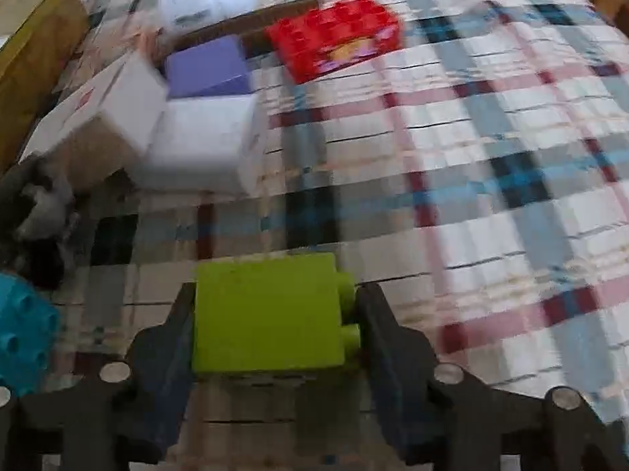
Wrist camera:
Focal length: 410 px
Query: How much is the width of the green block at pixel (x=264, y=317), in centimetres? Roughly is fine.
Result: 4 centimetres
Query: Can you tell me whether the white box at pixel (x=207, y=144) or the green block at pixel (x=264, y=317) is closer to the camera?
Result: the green block
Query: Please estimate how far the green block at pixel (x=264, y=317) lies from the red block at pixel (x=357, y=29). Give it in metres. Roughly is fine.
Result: 0.15 metres
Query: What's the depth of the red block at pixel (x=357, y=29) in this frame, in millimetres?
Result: 189 millimetres
